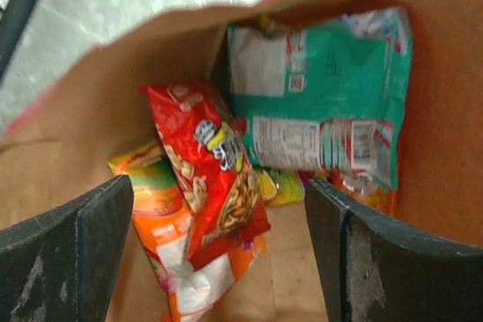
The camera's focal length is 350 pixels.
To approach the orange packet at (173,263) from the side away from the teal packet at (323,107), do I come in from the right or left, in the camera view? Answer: Left
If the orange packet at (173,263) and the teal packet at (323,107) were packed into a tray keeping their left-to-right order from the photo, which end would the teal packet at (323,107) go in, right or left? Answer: Right
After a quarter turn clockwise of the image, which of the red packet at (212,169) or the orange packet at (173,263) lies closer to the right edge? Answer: The red packet
